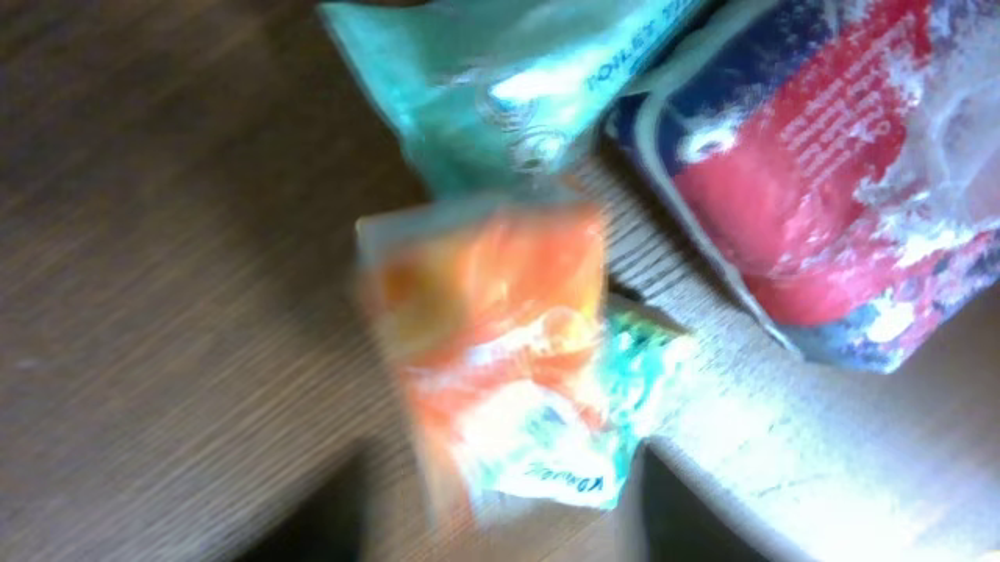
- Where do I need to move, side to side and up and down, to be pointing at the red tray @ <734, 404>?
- Not found
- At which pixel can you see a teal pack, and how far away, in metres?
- <516, 78>, 0.117 m
